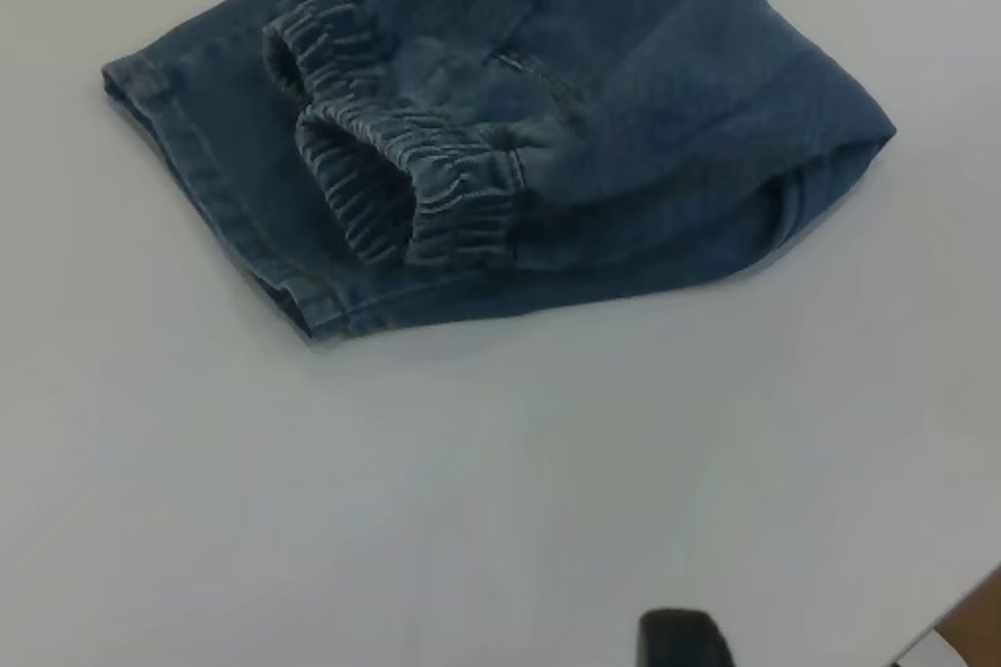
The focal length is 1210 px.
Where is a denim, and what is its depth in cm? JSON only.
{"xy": [421, 131], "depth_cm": 46.8}
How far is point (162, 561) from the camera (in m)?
0.451
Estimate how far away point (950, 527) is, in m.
0.480
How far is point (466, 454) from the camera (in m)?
0.480
